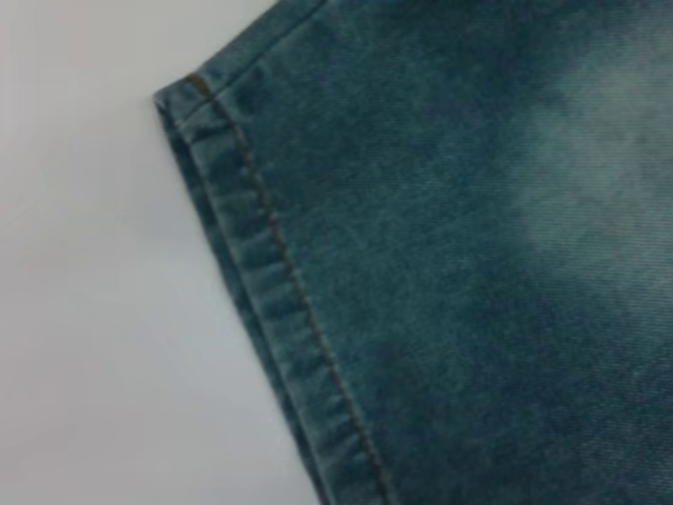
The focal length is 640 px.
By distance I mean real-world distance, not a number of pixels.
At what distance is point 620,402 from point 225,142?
14.0 cm

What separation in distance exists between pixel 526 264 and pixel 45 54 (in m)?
0.171

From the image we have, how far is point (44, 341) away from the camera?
0.728 feet

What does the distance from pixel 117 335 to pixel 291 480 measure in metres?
0.075

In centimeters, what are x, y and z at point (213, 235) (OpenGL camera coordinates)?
(-3.7, 0.7, -20.7)

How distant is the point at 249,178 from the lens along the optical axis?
0.662 ft

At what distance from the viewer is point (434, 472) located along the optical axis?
19.4 cm

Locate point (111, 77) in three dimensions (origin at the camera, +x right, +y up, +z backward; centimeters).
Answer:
(-7.1, 5.9, -21.3)

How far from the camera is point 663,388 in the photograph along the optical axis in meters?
0.181

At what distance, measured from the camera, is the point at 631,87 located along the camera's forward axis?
0.181 meters

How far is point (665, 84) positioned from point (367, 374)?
11.9 centimetres

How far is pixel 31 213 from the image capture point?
221mm

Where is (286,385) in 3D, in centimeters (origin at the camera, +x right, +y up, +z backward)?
(-1.4, -4.1, -20.3)

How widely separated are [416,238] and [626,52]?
7.7cm

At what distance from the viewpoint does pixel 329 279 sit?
199 millimetres

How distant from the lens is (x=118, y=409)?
8.60 inches

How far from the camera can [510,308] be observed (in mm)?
189
